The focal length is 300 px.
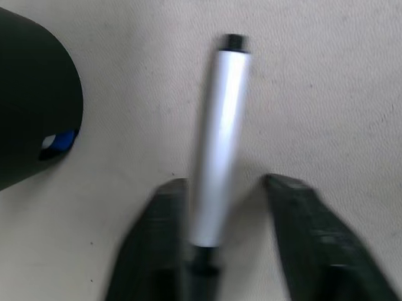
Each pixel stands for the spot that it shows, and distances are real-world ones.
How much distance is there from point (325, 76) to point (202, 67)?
0.04m

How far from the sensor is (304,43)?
96 mm

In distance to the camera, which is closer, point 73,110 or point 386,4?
point 386,4

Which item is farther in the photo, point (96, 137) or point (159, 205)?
point (96, 137)

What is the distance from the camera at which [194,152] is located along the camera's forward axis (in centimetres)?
11.0

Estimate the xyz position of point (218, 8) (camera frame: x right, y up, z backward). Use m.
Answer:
(0.006, 0.047, -0.100)

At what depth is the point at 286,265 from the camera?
8.9 cm

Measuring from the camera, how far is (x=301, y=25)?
0.313 feet

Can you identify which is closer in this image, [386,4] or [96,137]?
[386,4]

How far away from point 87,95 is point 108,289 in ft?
0.25

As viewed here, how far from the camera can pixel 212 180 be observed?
0.11 m

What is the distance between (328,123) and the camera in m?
0.10

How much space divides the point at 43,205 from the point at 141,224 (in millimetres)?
74

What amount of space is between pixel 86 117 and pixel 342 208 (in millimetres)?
101

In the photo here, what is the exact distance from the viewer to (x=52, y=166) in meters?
0.12

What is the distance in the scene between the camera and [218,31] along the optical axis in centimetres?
10.1

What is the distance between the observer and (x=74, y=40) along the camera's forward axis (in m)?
0.11

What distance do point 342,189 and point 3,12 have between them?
0.13 meters

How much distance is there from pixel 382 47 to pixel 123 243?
95 mm

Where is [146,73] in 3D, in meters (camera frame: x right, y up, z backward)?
(-0.020, 0.028, -0.109)

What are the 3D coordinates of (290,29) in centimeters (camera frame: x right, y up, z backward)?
(2.9, 3.9, -9.6)
